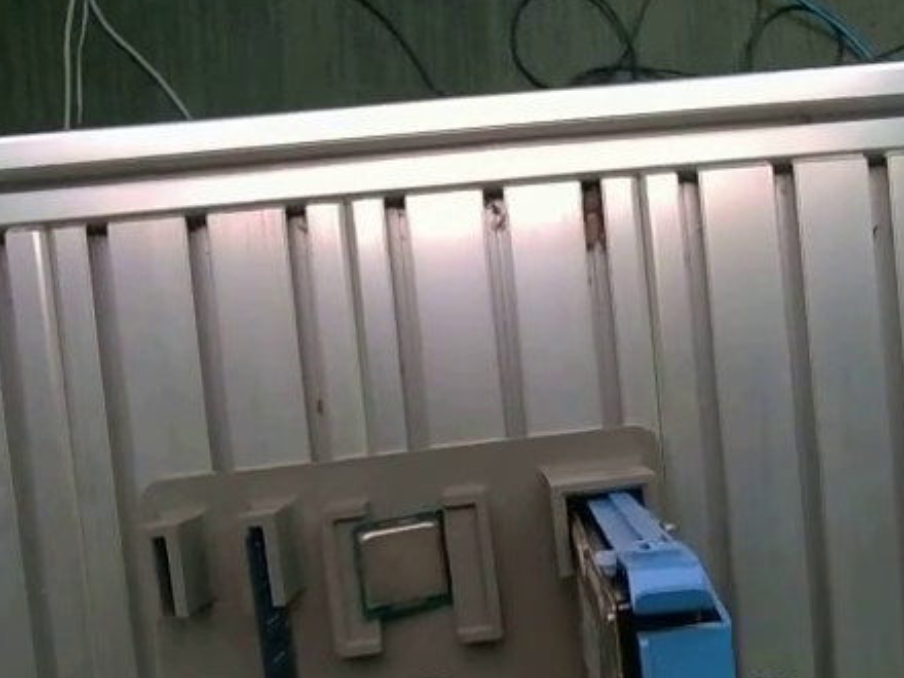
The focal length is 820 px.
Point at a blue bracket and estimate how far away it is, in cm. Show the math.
Pixel: (681, 617)
Endpoints: (635, 628), (720, 604)
Apparent span = √((720 − 635)² + (628 − 604)²) = 88 px
Actual span ≈ 2.0 cm
Distance = focal length × actual span / apparent span = 820 × 2.0 / 88 = 18.6 cm
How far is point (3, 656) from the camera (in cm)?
32.7
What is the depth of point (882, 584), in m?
0.342
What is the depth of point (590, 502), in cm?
28.4
